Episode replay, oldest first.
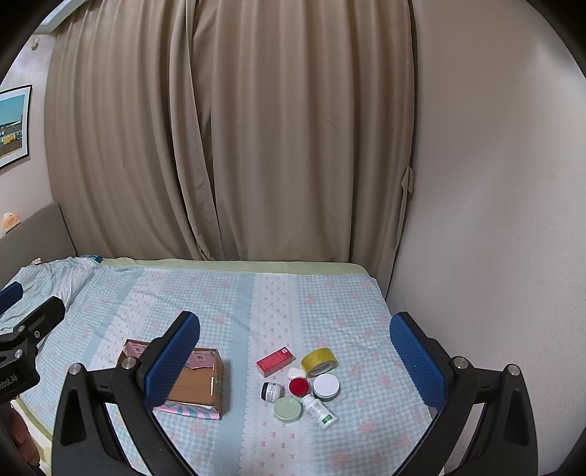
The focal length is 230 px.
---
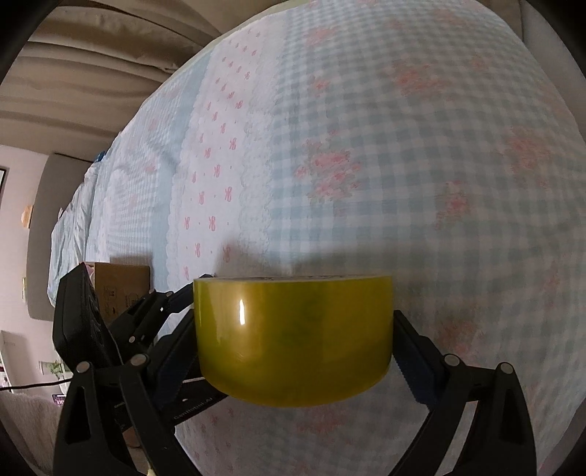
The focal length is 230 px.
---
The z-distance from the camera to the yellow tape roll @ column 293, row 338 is 7 centimetres.
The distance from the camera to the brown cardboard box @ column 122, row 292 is 25 centimetres.
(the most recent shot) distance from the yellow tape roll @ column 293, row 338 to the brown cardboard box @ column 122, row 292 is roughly 31 centimetres
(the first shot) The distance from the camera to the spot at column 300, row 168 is 86 centimetres.
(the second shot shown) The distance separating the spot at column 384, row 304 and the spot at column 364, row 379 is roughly 3 centimetres.
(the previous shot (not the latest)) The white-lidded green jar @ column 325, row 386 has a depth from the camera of 48 centimetres.
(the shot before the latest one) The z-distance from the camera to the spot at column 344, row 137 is 80 centimetres.
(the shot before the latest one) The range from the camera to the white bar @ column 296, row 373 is 53 centimetres.
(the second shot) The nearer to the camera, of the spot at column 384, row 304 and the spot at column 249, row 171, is the spot at column 384, row 304.
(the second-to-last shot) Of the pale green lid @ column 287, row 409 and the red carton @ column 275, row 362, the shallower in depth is the pale green lid.
